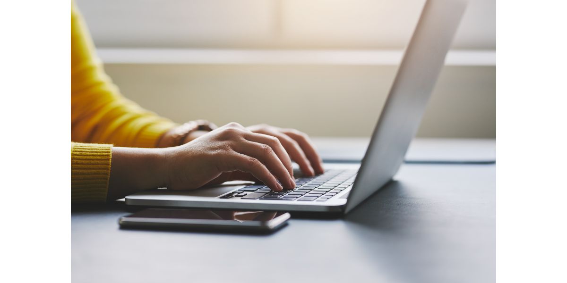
Prompt: need distance the smartphone at 205,220 to the ribbed knit cuff at 90,171
No need to be exact.
Response: 16 cm

Prompt: Which one is more distant from the lens: the laptop keyboard or the smartphone?
Response: the laptop keyboard

Prompt: Okay, how far behind point 207,224 does the ribbed knit cuff at 90,171 sit? No need to be exact.
Response: 10 cm

Prompt: How much is the distance from the laptop keyboard at 303,187 to point 197,170? No need to be exact.
Response: 10 cm

Prompt: For this image, determine the depth of point 273,148. No need to be exact.
Response: 63 cm

